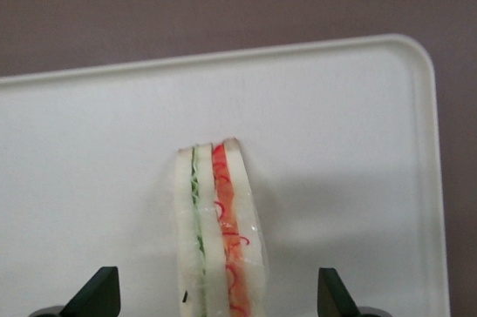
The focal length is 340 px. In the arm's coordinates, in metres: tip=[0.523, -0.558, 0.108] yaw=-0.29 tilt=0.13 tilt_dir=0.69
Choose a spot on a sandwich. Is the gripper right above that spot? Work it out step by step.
Sandwich: pixel (221, 252)
Spot straight below the gripper: (221, 248)
Gap right in the picture ≈ 0.000 m
Gap up in the picture ≈ -0.002 m
Picture right, in the arm's axes = (cos(yaw), sin(yaw)) = (cos(-0.29), sin(-0.29)) = (0.958, -0.286)
Picture up, in the arm's axes = (-sin(yaw), cos(yaw)) = (0.286, 0.958)
Move = gap right · picture right + gap up · picture up = 0.000 · (0.958, -0.286) + (-0.002) · (0.286, 0.958) = (-0.001, -0.002) m
New position = tip + move = (0.523, -0.558) + (-0.001, -0.002) = (0.522, -0.560) m
Distance to move = √((-0.001)² + (-0.002)²) = 0.002 m
Lined up (within 0.02 m)? 0.002 < 0.02, so yes
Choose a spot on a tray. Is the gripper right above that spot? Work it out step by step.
Tray: pixel (69, 151)
Spot straight below the gripper: (221, 248)
Gap right in the picture ≈ -0.114 m
Gap up in the picture ≈ 0.058 m
Picture right, in the arm's axes = (cos(yaw), sin(yaw)) = (cos(-0.29), sin(-0.29)) = (0.958, -0.286)
Picture up, in the arm's axes = (-sin(yaw), cos(yaw)) = (0.286, 0.958)
Move = gap right · picture right + gap up · picture up = -0.114 · (0.958, -0.286) + 0.058 · (0.286, 0.958) = (-0.093, 0.088) m
New position = tip + move = (0.523, -0.558) + (-0.093, 0.088) = (0.430, -0.470) m
Distance to move = √((-0.093)² + 0.088²) = 0.128 m
Lined up (within 0.02 m)? 0.128 ≥ 0.02, so no
